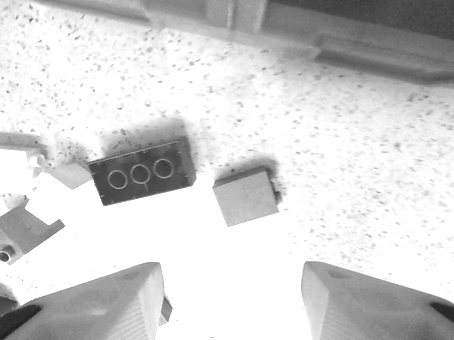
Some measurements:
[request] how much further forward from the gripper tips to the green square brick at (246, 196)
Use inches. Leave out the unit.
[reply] 3.6
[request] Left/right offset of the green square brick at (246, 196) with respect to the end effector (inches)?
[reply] right: 0.4
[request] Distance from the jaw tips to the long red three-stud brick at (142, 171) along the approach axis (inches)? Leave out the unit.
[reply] 3.7
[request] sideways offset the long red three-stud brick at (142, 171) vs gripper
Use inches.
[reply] left: 2.3
